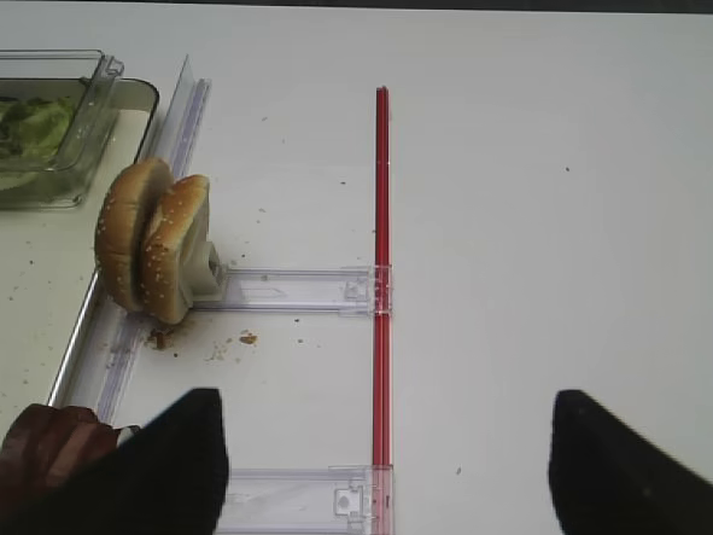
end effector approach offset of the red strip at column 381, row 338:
246 millimetres.
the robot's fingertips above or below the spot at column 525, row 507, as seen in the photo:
Above.
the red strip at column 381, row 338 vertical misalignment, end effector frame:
Down: 110 millimetres.
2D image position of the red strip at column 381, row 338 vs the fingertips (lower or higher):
Higher.
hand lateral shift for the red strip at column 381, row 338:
Left: 3 millimetres.
